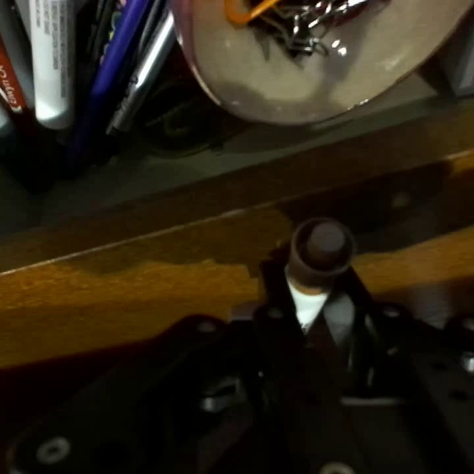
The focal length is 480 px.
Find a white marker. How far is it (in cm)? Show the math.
Position in the image: (62, 112)
Endpoints: (33, 64), (74, 64)
Size in pixels = 74 - 33 = 41 px
Real size ≈ 1.7 cm
Distance = focal length · real size / size in pixels = 480 · 1.7 / 41 = 19.9 cm
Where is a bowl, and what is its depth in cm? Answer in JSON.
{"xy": [278, 89], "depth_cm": 19.6}
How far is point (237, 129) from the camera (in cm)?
25.1
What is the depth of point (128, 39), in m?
0.20
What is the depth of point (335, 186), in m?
0.13
